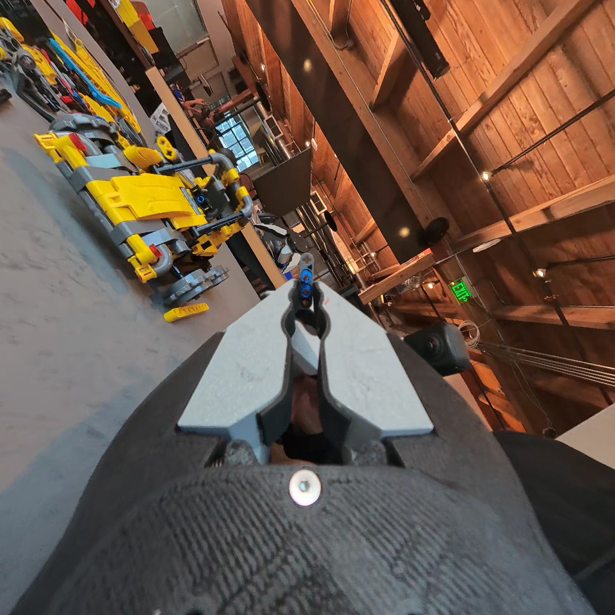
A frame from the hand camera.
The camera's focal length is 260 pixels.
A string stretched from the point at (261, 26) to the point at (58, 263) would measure 586 centimetres.
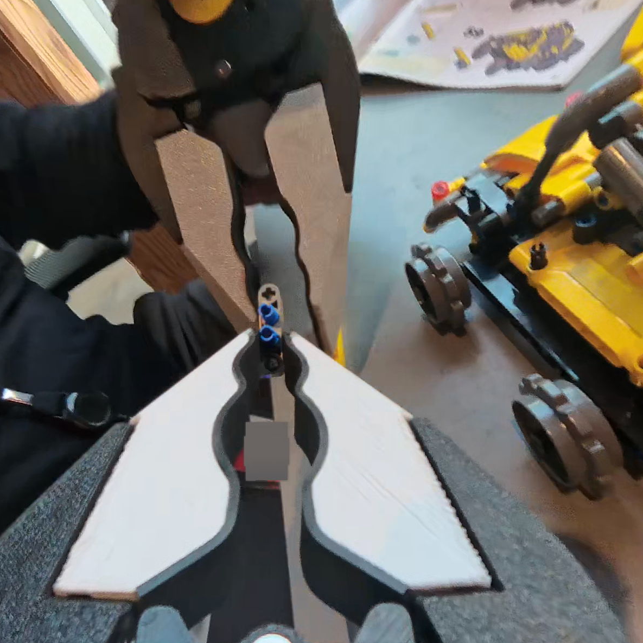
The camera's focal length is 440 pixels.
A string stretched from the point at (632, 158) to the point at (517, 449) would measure 10 centimetres.
